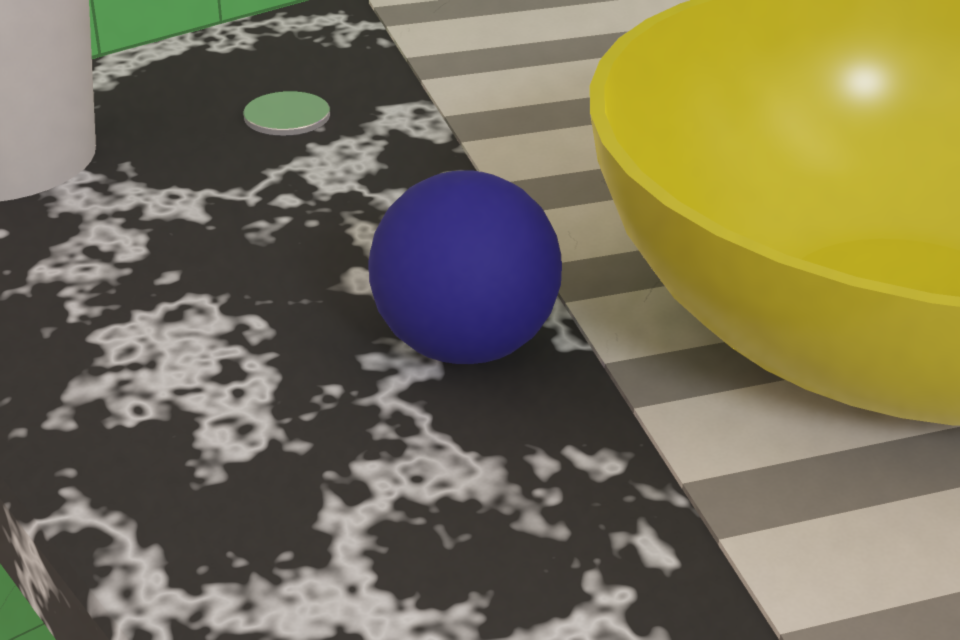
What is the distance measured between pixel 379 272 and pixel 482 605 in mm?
74

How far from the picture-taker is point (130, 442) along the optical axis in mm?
287

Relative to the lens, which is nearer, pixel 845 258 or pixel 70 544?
pixel 70 544

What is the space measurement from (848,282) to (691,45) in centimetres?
11.5

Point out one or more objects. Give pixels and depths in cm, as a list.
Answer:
- ball [465,267]: 28.4 cm

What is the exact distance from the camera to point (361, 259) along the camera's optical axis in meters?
0.344

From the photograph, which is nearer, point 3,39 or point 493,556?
point 493,556

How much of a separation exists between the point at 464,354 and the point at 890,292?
0.090m

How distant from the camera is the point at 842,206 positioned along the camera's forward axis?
0.351 meters

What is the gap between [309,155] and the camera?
386 millimetres

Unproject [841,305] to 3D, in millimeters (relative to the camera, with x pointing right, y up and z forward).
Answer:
(60, 2, 243)

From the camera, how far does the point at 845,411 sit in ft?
0.969

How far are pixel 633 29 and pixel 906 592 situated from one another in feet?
0.451

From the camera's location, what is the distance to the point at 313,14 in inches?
18.25

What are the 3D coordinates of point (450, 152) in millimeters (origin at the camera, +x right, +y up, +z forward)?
(-8, 44, 388)

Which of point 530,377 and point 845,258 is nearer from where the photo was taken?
point 530,377

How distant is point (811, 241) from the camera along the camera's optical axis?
0.341m

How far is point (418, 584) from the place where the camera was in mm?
256
